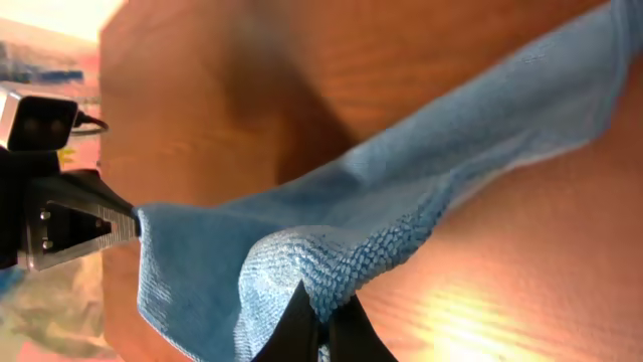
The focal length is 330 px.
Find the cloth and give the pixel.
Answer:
[382, 201]

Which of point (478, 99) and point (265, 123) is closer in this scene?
point (478, 99)

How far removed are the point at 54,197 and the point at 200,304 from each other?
12.1 cm

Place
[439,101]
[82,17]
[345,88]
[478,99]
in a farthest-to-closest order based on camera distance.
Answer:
[82,17] > [345,88] > [439,101] > [478,99]

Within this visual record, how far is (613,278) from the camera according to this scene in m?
0.171

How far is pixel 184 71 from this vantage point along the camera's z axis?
0.507 metres

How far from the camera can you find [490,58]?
0.210m

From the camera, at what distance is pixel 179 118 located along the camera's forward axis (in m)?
0.520

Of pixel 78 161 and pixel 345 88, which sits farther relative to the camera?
pixel 78 161

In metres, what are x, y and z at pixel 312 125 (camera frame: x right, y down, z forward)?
(-0.006, -0.053, 0.319)

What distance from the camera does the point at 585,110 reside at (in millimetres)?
175

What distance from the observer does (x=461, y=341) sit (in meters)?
0.225

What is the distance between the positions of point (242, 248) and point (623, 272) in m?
0.219

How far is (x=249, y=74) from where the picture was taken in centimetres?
39.0

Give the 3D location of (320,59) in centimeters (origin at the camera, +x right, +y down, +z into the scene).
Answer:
(0.2, -11.4, 31.0)

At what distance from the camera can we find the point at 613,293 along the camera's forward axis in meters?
0.171

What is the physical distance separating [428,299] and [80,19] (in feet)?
3.421

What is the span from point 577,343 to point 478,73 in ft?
0.558
